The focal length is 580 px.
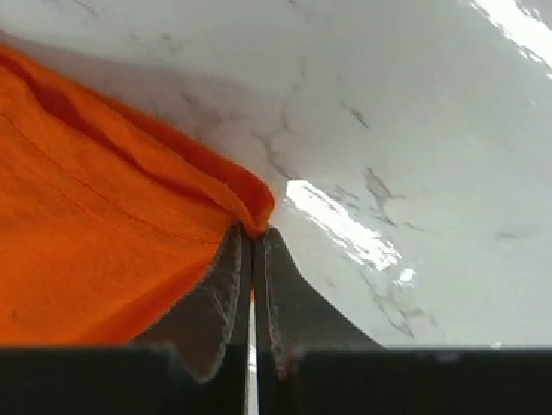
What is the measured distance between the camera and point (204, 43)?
151 mm

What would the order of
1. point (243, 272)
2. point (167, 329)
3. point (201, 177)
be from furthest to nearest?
point (201, 177)
point (243, 272)
point (167, 329)

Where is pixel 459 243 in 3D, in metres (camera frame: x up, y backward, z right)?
(-0.010, -0.170, 0.053)

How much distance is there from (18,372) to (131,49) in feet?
0.44

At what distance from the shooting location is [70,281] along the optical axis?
0.631 ft

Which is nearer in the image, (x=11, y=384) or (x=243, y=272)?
(x=11, y=384)

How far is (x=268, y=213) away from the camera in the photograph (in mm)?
168

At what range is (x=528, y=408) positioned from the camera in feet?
0.11

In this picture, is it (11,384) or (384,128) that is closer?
(11,384)

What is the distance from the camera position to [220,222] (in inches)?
6.83

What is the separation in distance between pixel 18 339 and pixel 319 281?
0.11 meters

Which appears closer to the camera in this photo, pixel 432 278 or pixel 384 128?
pixel 384 128

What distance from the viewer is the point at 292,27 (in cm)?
14.6

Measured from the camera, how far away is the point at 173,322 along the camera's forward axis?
8.8 cm

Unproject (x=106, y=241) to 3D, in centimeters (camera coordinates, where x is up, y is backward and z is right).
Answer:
(-1.1, -18.3, -5.3)

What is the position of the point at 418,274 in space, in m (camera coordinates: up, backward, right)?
(-0.020, -0.178, 0.043)

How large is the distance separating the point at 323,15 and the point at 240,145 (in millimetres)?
43

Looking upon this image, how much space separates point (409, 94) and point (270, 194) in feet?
0.16

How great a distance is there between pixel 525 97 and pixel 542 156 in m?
0.02

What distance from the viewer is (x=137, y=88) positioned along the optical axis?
0.16 meters

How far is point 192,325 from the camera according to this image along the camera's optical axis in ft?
0.28

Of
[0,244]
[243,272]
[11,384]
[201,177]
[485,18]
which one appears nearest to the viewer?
[11,384]
